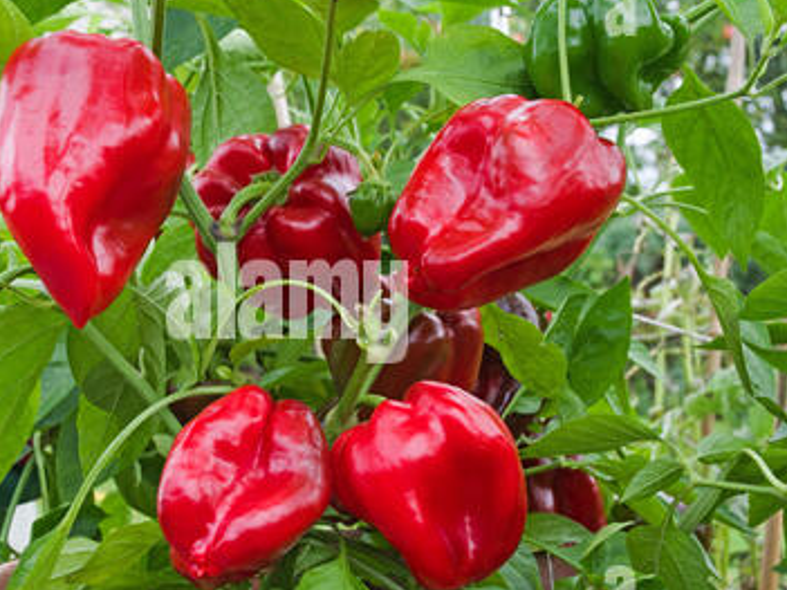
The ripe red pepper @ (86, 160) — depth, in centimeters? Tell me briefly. I'd estimate 55.4 cm.
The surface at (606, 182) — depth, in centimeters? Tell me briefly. I'd estimate 57.1 cm.
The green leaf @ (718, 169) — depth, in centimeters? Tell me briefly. I'd estimate 65.5 cm.
